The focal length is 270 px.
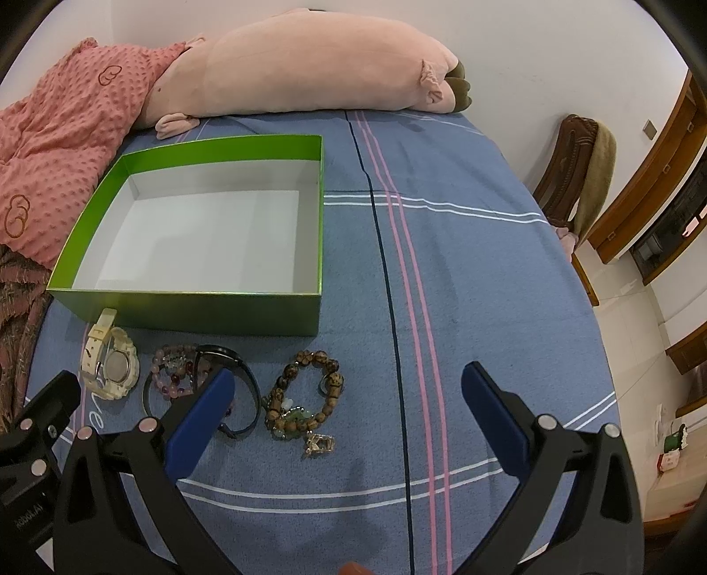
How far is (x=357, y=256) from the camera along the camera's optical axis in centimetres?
30.6

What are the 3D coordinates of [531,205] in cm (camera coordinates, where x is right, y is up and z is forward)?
(34.3, 15.8, 41.0)

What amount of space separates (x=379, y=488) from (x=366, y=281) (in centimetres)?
21.1

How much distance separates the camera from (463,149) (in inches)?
17.86

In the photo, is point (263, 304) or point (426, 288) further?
point (426, 288)

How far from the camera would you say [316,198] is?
1.096 ft

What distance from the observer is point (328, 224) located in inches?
12.61

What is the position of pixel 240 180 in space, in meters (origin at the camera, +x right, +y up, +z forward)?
(-0.151, 0.151, 0.335)

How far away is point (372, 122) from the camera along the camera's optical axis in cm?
45.3

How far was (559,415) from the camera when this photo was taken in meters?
0.24

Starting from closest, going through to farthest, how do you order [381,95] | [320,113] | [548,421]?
[548,421], [381,95], [320,113]

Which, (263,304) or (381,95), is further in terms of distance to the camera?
(381,95)

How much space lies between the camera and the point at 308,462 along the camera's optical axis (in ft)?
0.66

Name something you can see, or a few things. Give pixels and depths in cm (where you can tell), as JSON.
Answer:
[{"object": "small charm", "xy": [320, 444], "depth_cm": 21.0}, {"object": "long pink plush pillow", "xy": [309, 71], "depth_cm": 34.7}, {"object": "black band watch", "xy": [241, 376]}]

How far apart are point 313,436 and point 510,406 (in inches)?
7.14

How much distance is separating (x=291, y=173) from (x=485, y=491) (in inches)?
17.82

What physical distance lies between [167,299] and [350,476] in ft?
0.71

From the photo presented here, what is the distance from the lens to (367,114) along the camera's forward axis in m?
0.47
